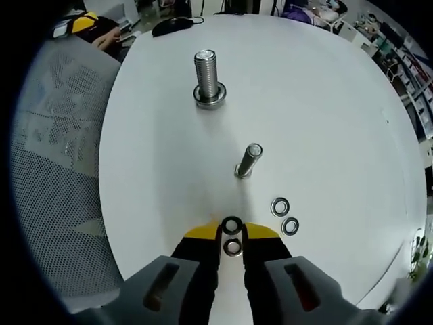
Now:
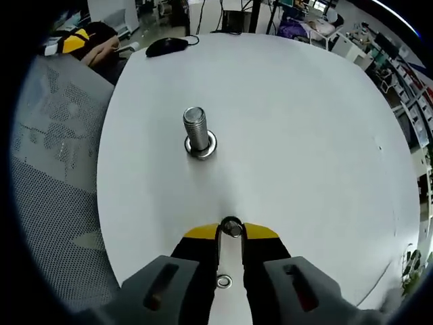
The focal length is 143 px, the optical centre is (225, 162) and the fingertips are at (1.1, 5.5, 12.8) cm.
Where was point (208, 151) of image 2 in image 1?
[216, 98]
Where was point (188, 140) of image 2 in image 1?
[197, 88]
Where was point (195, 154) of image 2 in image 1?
[203, 100]
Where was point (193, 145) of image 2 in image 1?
[202, 89]
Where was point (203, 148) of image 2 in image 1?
[211, 95]
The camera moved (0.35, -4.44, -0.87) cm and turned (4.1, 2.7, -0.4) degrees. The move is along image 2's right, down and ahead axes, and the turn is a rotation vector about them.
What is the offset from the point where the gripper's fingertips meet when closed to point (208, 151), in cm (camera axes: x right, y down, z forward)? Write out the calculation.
Match in image 1: (216, 98)
Lens distortion: too large to triangulate
Estimated depth ≈ 15.2 cm
Right of the camera = (x − centre x) × depth / focal length = (208 − 225) × 15.2 / 143 = -1.8 cm
Down from the camera = (y − centre y) × depth / focal length = (151 − 162) × 15.2 / 143 = -1.2 cm
Offset = (right, down, depth) − fingertips = (-1.8, -1.2, 15.2) − (1.1, 5.5, 12.8) = (-2.9, -6.7, 2.4) cm
If I closed now, would that point be between the fingertips? no
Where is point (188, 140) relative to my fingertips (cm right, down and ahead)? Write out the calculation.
Match in image 1: (197, 88)
Lens distortion: too large to triangulate
Estimated depth ≈ 15.4 cm
Right of the camera = (x − centre x) × depth / focal length = (188 − 225) × 15.4 / 143 = -4.0 cm
Down from the camera = (y − centre y) × depth / focal length = (140 − 162) × 15.4 / 143 = -2.4 cm
Offset = (right, down, depth) − fingertips = (-4.0, -2.4, 15.4) − (1.1, 5.5, 12.8) = (-5.1, -7.9, 2.6) cm
If I closed now, would that point be between the fingertips? no
